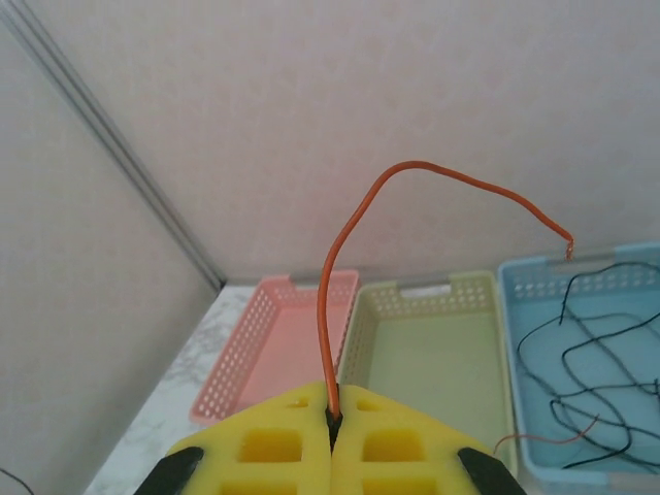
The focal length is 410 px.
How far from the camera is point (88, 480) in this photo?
702mm

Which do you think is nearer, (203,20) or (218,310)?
(203,20)

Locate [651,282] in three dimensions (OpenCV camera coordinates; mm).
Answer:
(426, 42, 535)

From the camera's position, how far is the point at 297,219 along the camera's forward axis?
77.2 centimetres

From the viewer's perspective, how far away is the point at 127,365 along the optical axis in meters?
0.815

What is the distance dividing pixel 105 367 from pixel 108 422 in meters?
0.106

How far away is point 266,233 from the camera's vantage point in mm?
836

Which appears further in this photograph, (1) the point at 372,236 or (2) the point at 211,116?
(1) the point at 372,236

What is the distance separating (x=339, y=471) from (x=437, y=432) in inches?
0.74

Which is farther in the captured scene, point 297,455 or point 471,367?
point 471,367

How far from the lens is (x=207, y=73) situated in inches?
24.02

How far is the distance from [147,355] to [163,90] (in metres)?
0.533

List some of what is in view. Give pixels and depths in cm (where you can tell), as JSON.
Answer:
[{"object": "blue basket", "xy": [619, 309], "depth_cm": 54.6}, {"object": "red cable", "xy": [327, 271]}]

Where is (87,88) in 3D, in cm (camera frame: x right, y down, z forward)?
(-43.4, -29.1, 72.1)

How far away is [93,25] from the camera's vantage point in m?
0.622

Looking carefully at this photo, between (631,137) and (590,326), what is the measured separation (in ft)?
0.808

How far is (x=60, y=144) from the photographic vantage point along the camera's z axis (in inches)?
28.12

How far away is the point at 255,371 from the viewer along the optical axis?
72.0 cm
